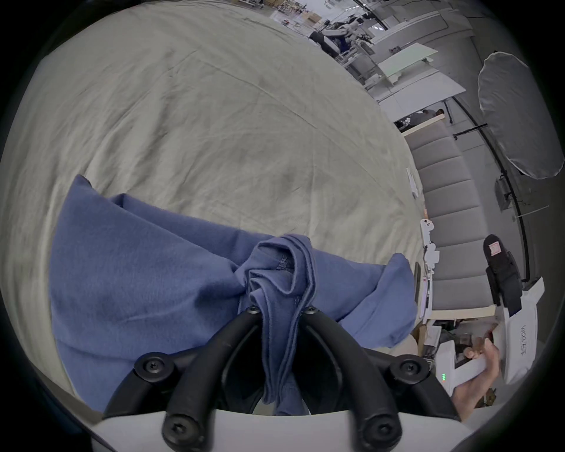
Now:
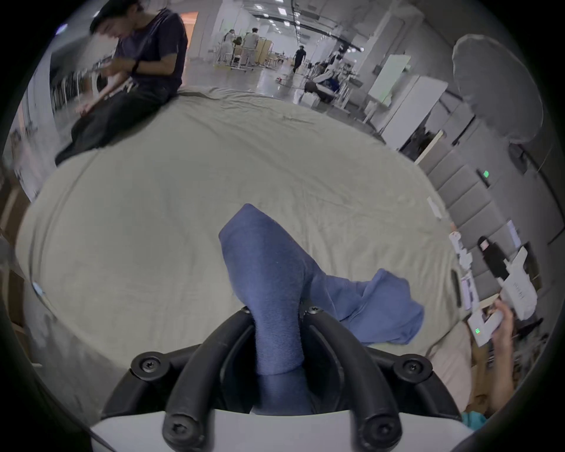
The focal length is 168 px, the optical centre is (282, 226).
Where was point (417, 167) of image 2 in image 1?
[403, 137]
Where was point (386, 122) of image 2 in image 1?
[385, 96]
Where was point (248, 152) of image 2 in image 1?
[157, 26]
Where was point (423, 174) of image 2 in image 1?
[407, 146]
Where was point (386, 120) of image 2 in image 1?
[385, 94]
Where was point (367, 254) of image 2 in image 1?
[264, 165]
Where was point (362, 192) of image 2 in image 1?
[310, 94]
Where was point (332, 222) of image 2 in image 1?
[210, 91]
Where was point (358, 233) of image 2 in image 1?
[264, 125]
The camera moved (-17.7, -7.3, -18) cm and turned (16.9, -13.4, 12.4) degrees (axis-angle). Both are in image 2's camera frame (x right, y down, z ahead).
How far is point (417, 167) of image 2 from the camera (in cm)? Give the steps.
Match in image 1: (403, 137)
Lens distortion: too large to triangulate
Depth: about 100.7 cm
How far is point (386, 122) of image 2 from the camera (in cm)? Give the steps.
Match in image 1: (385, 96)
Lens distortion: too large to triangulate
Depth: about 269.4 cm
